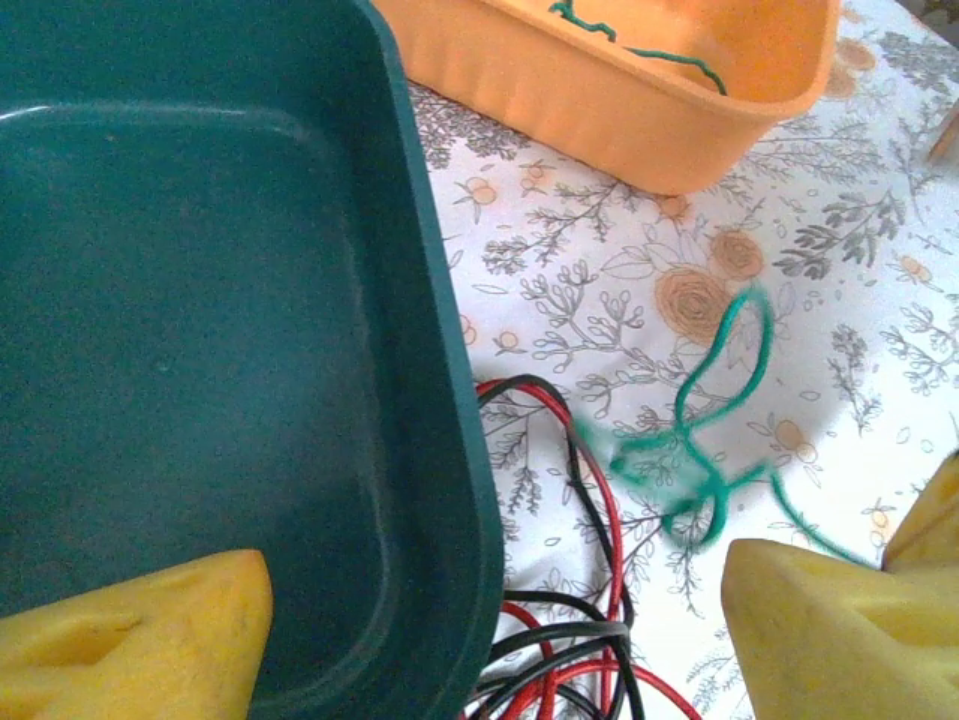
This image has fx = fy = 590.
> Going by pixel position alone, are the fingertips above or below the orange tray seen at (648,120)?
In the picture, the fingertips are below the orange tray seen at (648,120).
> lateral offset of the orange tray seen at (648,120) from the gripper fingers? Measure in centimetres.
Close to 6.2 centimetres right.
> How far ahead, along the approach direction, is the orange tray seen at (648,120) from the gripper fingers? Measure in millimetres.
About 179 millimetres, forward only.
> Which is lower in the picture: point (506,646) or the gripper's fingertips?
In the picture, point (506,646) appears lower than the gripper's fingertips.
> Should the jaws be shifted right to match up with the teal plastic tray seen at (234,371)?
Nope
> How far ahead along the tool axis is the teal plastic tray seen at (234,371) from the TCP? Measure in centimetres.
The teal plastic tray seen at (234,371) is 10.2 centimetres ahead.
